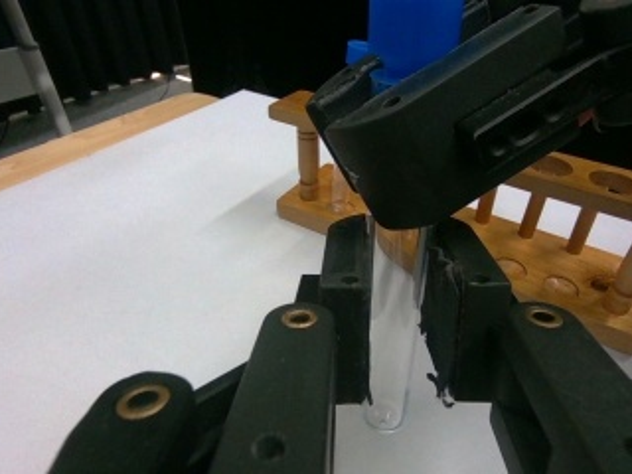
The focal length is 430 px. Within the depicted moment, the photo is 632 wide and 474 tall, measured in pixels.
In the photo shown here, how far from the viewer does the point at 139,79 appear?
2.28 meters

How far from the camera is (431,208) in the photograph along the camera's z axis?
2.94 inches

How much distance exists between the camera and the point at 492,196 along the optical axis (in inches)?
10.84

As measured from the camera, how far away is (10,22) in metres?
1.38

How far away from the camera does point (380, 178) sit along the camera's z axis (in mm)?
74

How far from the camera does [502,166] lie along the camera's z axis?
0.236 feet

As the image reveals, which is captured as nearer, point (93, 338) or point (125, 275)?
point (93, 338)

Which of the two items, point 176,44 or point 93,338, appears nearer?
point 93,338

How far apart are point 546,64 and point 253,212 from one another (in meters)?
0.27

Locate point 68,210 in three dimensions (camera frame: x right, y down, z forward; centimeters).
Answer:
(-18.2, -2.0, 33.4)

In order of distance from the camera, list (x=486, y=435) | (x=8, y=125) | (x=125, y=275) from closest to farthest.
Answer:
1. (x=486, y=435)
2. (x=125, y=275)
3. (x=8, y=125)

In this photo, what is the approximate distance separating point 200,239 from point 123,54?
2.17 m

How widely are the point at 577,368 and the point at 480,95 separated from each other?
0.144ft

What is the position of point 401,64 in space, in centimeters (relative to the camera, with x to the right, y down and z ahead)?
(1.3, -2.5, 6.2)

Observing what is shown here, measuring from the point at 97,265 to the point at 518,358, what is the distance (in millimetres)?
279

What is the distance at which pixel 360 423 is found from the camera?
195mm

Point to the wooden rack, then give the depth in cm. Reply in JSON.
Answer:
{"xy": [567, 247], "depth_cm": 26.7}

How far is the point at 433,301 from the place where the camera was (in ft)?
0.28
